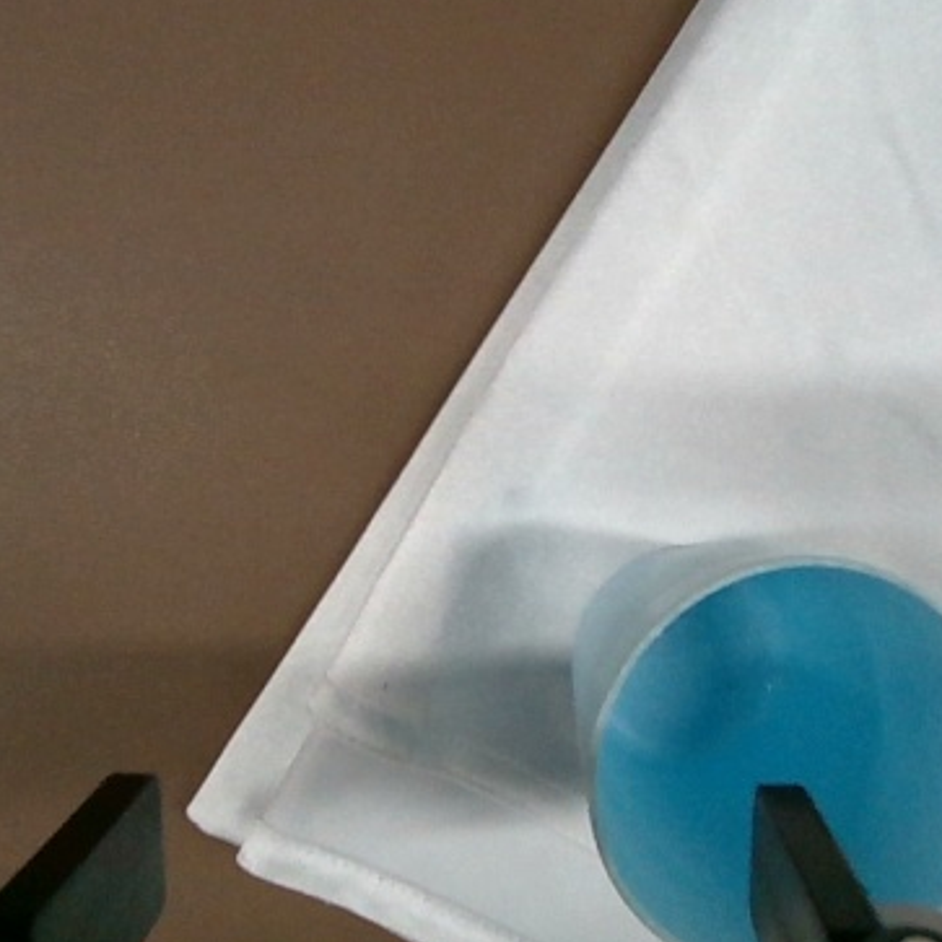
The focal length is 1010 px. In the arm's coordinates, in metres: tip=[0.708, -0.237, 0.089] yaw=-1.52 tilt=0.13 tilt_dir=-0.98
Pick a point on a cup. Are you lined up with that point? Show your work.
Cup: pixel (735, 665)
Spot straight below the gripper: (441, 694)
Error right in the image ≈ 0.075 m
Error up in the image ≈ 0.003 m
Image right, in the arm's axes = (cos(yaw), sin(yaw)) = (cos(-1.52), sin(-1.52)) = (0.051, -0.999)
Image up, in the arm's axes = (-sin(yaw), cos(yaw)) = (0.999, 0.051)
Move = error right * image right + error up * image up = 0.075 * (0.051, -0.999) + 0.003 * (0.999, 0.051) = (0.007, -0.075) m
New position = tip + move = (0.708, -0.237) + (0.007, -0.075) = (0.715, -0.312) m
Distance to move = sqrt(0.007^2 + (-0.075)^2) = 0.075 m
Lined up (within 0.02 m)? 0.075 >= 0.02, so no
